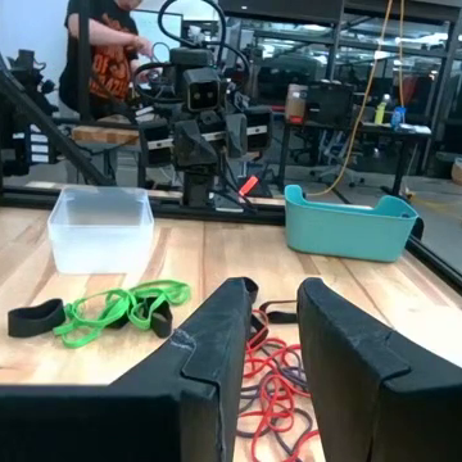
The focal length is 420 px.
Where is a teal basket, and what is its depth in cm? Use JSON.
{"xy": [336, 230], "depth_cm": 62.5}
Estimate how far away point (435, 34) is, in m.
4.172
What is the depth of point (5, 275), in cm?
49.3
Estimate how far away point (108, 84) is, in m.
1.920
